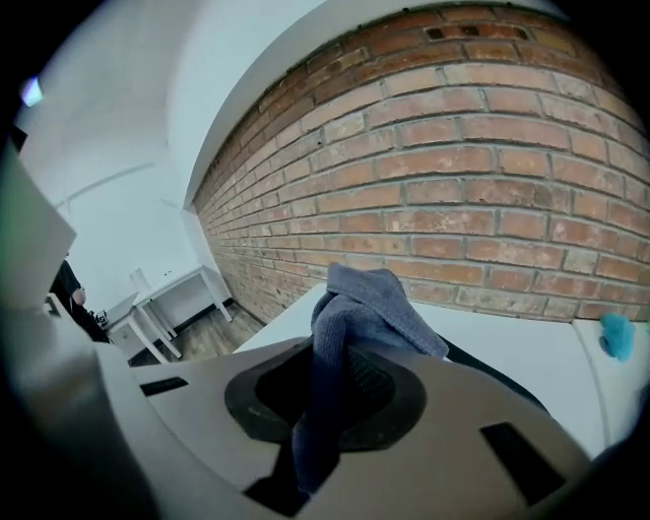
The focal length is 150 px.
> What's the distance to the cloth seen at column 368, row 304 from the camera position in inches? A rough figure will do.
It's 4 in away.
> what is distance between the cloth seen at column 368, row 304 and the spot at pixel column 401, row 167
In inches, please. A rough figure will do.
Roughly 12 in in a straight line.
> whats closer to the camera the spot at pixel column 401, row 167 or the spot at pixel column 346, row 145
Should be the spot at pixel column 401, row 167.
